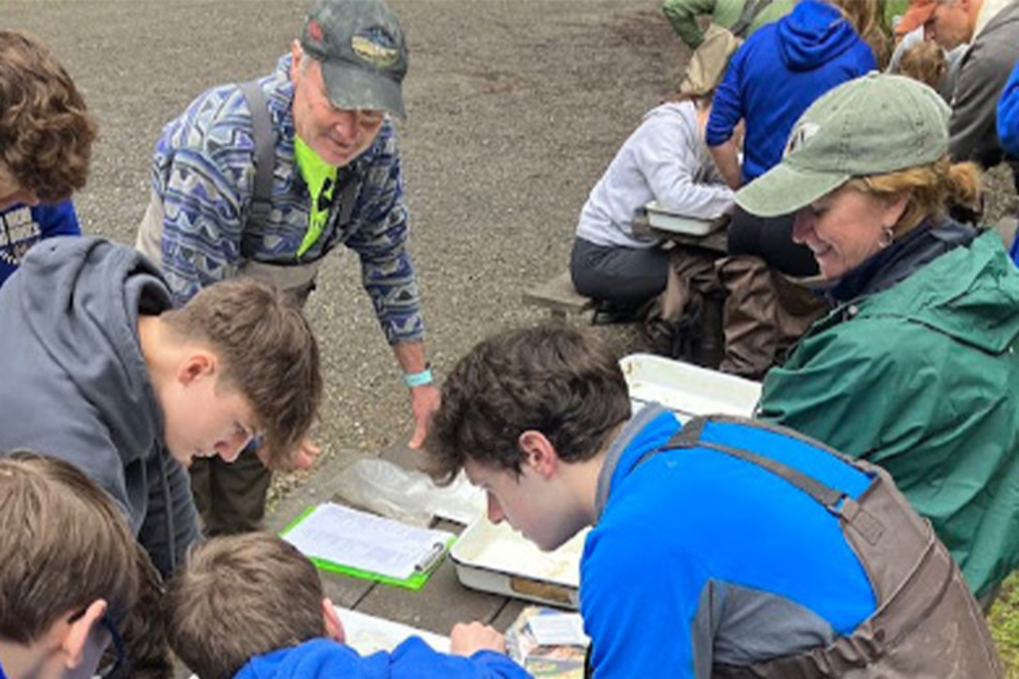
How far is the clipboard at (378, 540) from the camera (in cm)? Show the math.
Edges: (289, 526), (438, 564)
Actual span ≈ 33.5 cm
Span in the image = √((438 - 289)² + (564 - 526)²) = 154 px
Focal length ≈ 1220 px
Depth = focal length × actual span / span in the image = 1220 × 33.5 / 154 = 265.4 cm
